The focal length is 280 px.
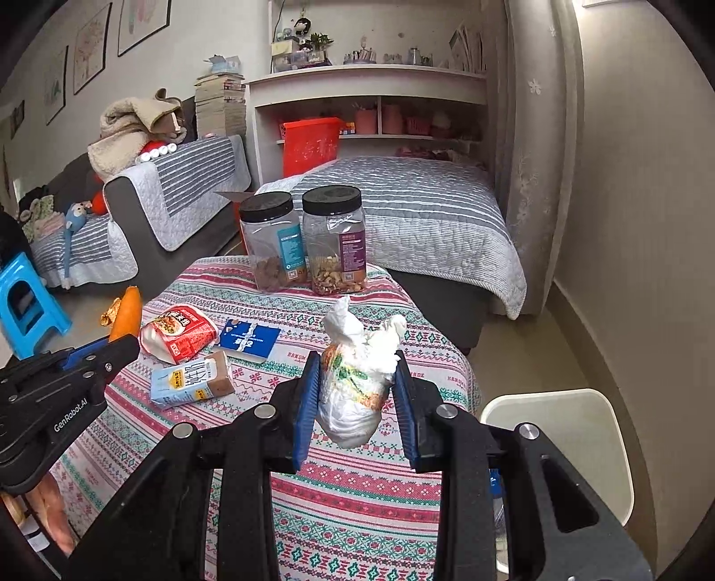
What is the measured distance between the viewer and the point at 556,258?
0.58 meters

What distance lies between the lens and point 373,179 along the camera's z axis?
60.0cm

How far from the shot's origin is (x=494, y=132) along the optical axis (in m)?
0.72

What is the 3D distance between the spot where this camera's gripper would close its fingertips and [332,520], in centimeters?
19.3

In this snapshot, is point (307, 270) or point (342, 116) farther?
point (342, 116)

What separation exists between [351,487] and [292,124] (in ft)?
2.69

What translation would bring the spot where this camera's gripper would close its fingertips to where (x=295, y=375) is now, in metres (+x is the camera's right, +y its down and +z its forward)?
(-0.082, 0.071, 0.209)

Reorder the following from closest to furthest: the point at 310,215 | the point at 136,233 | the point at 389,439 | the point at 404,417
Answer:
the point at 404,417 → the point at 389,439 → the point at 310,215 → the point at 136,233

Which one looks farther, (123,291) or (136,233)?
(123,291)

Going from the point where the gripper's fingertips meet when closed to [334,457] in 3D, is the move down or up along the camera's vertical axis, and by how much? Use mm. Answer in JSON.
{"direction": "down", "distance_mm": 137}

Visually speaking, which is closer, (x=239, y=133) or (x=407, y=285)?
(x=407, y=285)

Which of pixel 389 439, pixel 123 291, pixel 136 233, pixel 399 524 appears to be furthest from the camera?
pixel 123 291

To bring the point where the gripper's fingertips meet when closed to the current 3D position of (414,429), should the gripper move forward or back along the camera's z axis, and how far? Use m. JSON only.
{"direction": "back", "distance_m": 0.055}

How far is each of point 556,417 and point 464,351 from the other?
37.1cm

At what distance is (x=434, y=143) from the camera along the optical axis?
1161mm

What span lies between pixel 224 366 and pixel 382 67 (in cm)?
97.2

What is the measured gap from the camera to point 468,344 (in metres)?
0.64

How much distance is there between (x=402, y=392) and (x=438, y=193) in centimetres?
51.1

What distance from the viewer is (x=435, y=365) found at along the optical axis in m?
0.34

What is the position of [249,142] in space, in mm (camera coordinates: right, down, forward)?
(-575, -794, 1227)

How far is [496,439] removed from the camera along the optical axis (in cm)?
6.9

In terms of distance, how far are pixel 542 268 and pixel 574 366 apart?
308mm

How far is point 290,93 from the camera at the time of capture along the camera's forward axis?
2.627 ft

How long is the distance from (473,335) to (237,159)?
1240 millimetres

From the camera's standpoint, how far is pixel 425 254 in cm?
49.7

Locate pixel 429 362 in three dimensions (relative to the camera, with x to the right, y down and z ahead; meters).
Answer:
(0.094, 0.093, 0.346)

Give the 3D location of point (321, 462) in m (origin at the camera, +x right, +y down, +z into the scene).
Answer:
(-0.038, 0.178, 0.245)
